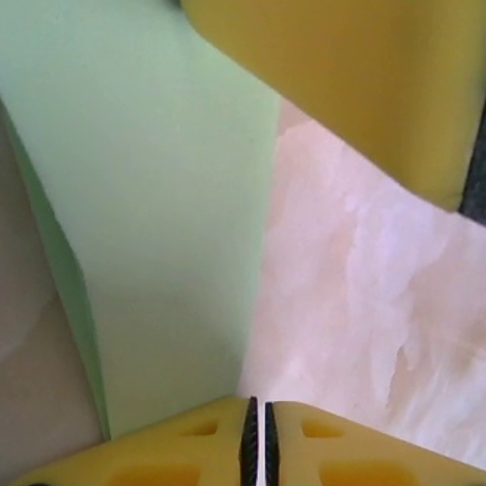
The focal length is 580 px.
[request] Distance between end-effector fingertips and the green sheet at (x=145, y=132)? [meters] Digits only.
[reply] 0.052
